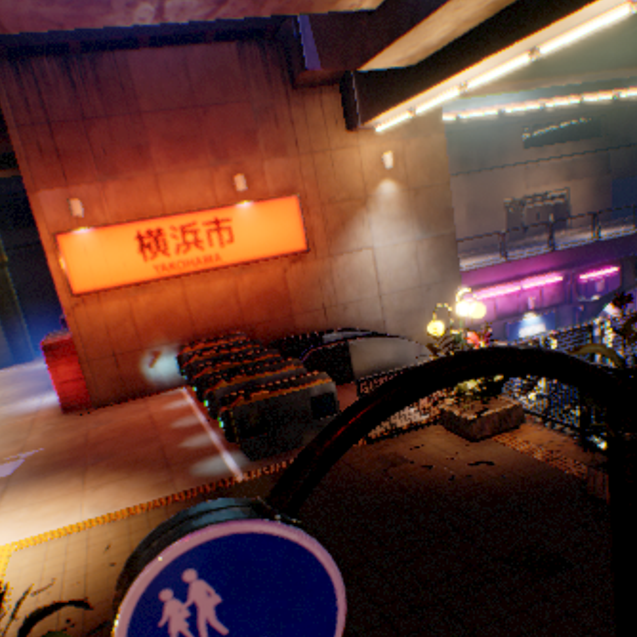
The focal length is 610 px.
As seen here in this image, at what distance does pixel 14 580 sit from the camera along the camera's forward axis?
7940mm

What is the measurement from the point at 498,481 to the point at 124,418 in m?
10.5

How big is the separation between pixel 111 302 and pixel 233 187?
185 inches

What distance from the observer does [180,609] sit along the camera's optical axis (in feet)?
4.32

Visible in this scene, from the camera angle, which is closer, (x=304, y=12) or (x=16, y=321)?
(x=304, y=12)

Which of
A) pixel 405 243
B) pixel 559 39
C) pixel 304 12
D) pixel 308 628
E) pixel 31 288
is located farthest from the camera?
pixel 31 288

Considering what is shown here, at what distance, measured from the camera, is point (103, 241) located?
1701 centimetres

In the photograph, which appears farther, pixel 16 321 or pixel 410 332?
pixel 16 321

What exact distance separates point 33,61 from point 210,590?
17872mm

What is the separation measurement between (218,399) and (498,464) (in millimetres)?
5897

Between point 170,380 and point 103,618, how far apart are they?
38.1 feet

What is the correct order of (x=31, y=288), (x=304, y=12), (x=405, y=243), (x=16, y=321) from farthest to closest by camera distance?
1. (x=31, y=288)
2. (x=16, y=321)
3. (x=405, y=243)
4. (x=304, y=12)

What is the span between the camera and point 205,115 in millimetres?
17841

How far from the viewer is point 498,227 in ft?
164

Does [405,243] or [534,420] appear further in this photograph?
[405,243]

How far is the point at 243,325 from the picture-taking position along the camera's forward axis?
1856 centimetres

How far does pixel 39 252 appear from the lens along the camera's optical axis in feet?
130

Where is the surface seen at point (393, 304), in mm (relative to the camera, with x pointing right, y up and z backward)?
(2473, 346, -20106)

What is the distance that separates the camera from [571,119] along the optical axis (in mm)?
51401

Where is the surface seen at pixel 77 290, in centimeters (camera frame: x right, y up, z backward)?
(-641, 60, -1687)

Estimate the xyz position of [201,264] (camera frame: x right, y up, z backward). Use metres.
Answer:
(-3.29, 1.40, -17.87)

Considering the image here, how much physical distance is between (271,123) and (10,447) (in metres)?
11.2

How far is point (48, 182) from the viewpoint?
1671 cm
